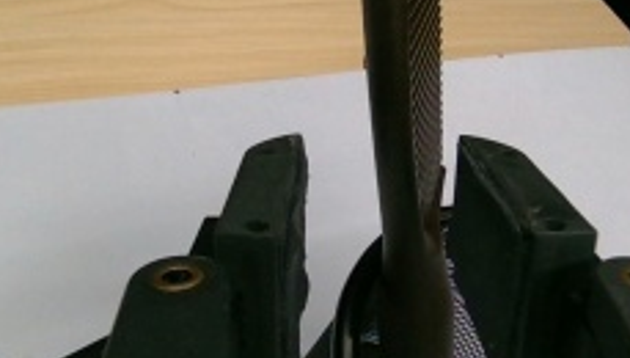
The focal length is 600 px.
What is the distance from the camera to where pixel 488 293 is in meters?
0.09

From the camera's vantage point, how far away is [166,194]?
24.7cm

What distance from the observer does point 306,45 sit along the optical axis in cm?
35.8

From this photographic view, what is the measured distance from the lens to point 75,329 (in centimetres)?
20.7

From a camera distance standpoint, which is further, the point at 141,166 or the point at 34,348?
the point at 141,166

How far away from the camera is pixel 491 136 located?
1.060 feet

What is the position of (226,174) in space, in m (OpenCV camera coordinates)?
(-0.038, -0.002, 0.262)

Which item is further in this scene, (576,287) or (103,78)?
(103,78)

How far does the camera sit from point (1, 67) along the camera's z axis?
28.5 centimetres

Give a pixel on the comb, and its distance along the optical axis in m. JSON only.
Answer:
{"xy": [400, 64], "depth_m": 0.085}

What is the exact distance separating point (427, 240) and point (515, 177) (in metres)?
0.02

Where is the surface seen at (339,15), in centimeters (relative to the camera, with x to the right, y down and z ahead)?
(1.6, -10.5, 38.4)

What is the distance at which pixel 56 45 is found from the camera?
0.995ft

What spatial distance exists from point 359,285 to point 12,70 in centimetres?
23.6

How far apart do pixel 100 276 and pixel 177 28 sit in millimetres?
165

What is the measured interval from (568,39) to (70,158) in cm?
36.2

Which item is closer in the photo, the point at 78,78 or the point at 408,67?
the point at 408,67

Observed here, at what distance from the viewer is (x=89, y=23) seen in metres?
0.32
